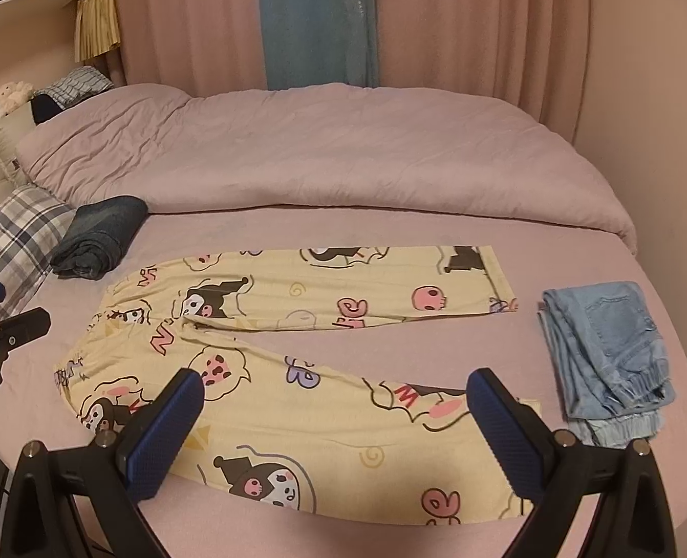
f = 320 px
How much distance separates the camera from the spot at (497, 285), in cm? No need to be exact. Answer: 46 centimetres
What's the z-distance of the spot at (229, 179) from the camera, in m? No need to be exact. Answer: 0.62 metres
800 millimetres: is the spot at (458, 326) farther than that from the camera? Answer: no
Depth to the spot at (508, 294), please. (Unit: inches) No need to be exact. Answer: 17 inches
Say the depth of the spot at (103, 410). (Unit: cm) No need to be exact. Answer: 32 centimetres
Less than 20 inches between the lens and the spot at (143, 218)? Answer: no
